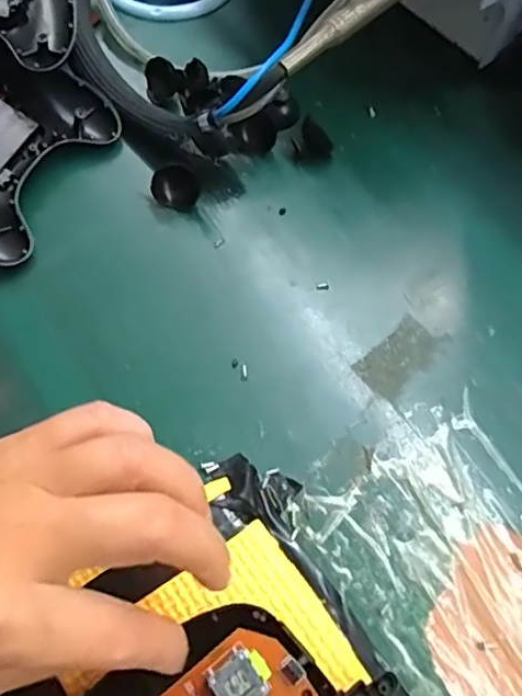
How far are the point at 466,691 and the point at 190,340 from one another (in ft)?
0.617

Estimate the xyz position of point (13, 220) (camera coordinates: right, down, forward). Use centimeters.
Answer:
(-13.3, -6.9, 32.8)

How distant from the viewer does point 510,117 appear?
395 millimetres

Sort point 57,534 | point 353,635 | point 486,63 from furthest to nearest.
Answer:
point 486,63 → point 353,635 → point 57,534

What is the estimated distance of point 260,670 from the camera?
8.97 inches

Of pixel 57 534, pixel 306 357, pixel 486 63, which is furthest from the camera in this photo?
pixel 486 63

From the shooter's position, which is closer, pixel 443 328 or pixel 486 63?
pixel 443 328

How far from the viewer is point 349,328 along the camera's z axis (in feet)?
1.071

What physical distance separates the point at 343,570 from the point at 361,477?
0.133 feet

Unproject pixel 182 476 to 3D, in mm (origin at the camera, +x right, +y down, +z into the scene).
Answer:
(-25, 40, 203)

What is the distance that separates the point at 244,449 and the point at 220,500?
31mm

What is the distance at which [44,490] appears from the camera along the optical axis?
18.9 cm

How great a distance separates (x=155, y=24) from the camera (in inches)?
15.90

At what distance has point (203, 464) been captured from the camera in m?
0.294

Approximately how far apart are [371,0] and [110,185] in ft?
0.568

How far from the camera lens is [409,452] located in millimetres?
306

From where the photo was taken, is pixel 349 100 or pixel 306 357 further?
pixel 349 100

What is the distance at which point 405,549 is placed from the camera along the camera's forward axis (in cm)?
29.0

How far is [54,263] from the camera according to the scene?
33.1 centimetres

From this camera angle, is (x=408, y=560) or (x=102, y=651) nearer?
(x=102, y=651)

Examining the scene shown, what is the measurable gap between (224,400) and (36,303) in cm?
11.2

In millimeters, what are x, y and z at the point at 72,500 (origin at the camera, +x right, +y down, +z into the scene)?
(-55, 44, 186)

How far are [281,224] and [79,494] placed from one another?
20.6cm
